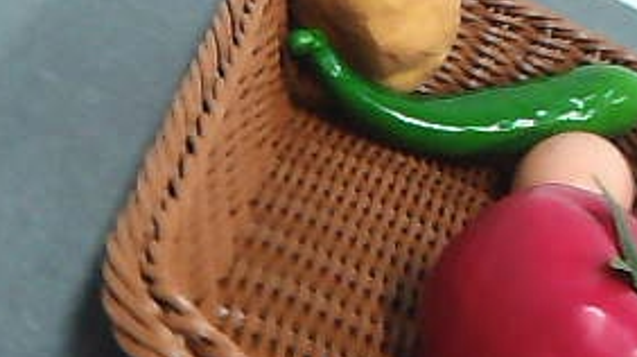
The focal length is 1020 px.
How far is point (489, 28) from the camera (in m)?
0.443
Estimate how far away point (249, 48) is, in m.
0.315
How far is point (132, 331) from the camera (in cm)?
20.3
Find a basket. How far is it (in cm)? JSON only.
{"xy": [278, 238], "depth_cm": 32.9}
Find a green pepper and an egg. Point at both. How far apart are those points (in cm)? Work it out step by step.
Green pepper: at (604, 98), depth ≈ 41.0 cm
Egg: at (574, 159), depth ≈ 38.0 cm
Offset in the image plane ≈ 3.3 cm
Depth offset = 41.0 − 38.0 = 3.0 cm
Total distance = √(offset in the image plane² + depth offset²) = √(3.3² + 3.0²) = 4.5 cm
